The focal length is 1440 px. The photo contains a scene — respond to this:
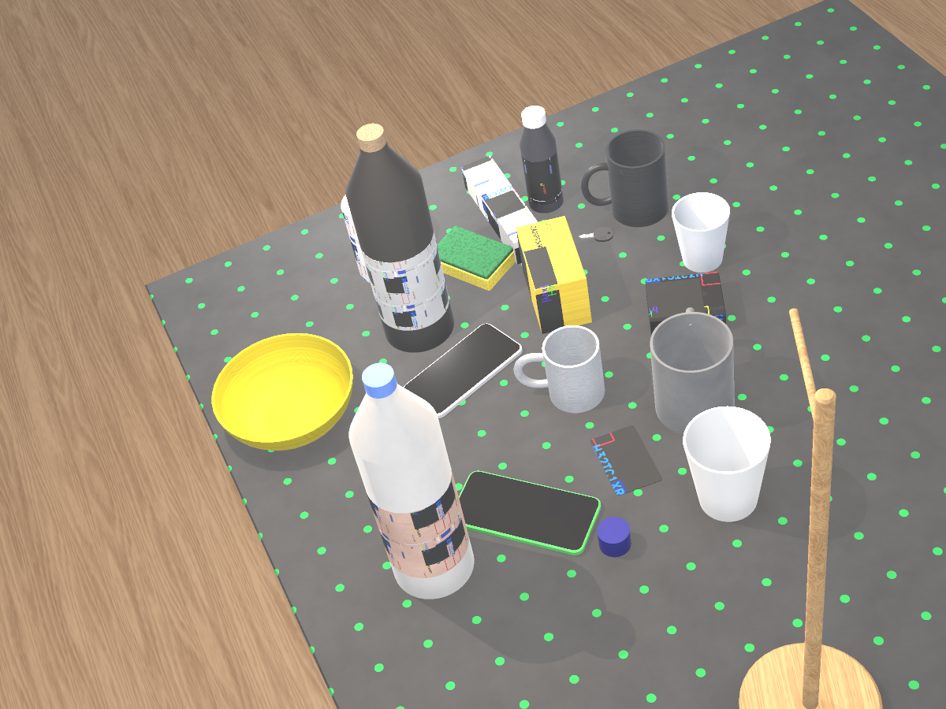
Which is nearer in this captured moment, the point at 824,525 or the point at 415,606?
the point at 824,525

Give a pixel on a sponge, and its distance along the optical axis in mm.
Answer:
(474, 257), 1827 mm

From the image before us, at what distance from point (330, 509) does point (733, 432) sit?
1.500 feet

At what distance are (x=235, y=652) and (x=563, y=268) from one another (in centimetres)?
108.4

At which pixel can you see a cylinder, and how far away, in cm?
[614, 536], 151.3 cm

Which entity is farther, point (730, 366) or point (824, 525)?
point (730, 366)

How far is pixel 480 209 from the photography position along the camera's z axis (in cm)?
192.6

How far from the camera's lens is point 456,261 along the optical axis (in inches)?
71.93

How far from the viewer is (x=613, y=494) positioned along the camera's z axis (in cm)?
158.1

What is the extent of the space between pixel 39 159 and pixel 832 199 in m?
2.243

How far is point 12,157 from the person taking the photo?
3501 millimetres

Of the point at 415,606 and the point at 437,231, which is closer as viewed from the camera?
the point at 415,606

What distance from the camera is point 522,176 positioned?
6.432 feet

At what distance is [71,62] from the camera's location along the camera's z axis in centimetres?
374.1

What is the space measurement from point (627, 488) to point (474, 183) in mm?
522

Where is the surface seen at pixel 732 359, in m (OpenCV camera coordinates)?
(0.283, 0.006, 1.571)

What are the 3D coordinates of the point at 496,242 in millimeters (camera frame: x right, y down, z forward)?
(30, -144, 1841)

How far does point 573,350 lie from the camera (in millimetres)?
1679

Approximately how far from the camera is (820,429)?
1056mm
